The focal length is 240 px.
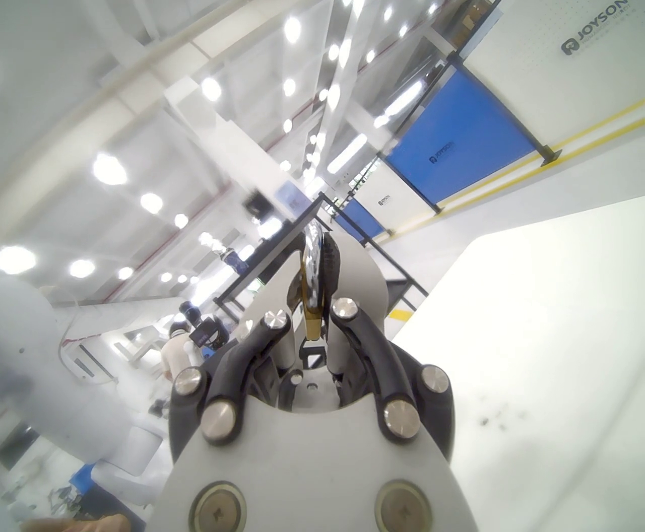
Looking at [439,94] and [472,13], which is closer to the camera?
[439,94]

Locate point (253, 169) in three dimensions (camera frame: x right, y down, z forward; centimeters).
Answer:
(-87.7, -108.9, 306.6)

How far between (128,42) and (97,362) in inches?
215.82

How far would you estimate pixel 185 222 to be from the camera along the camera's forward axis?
193.82 inches

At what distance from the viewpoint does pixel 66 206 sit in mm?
2741

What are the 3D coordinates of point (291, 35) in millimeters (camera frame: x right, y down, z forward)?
(-431, -3038, 3227)

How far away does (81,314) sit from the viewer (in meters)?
4.12

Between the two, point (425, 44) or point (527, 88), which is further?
point (425, 44)

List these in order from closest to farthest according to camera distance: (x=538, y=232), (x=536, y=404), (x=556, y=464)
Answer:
(x=556, y=464)
(x=536, y=404)
(x=538, y=232)

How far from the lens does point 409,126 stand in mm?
2622

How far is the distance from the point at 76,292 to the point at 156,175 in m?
2.59

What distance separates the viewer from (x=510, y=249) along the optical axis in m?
0.49

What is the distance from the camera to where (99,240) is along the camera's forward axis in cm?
357.0

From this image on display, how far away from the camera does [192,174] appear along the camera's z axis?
13.389 feet

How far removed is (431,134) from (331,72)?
119.86 inches

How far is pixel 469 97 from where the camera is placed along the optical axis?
197.8cm

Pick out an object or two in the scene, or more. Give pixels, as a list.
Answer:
- chrome shackle (315, 245)
- padlock (311, 317)

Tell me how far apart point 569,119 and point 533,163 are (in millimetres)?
479
